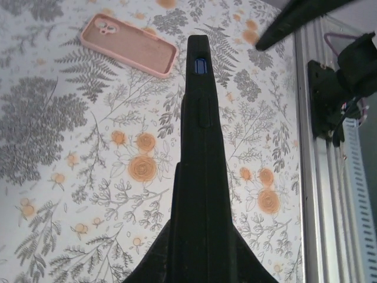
The object referred to as the pink case at (x=128, y=44) is roughly 6 inches long.
